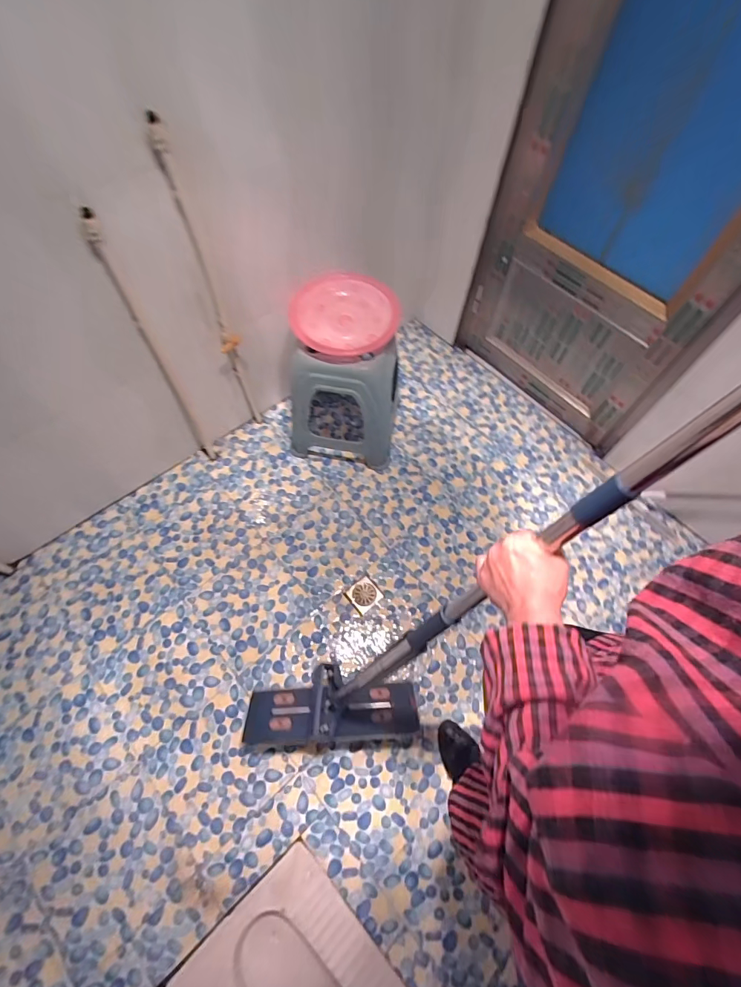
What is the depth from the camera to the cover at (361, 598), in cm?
131.8
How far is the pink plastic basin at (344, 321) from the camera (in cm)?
123.2
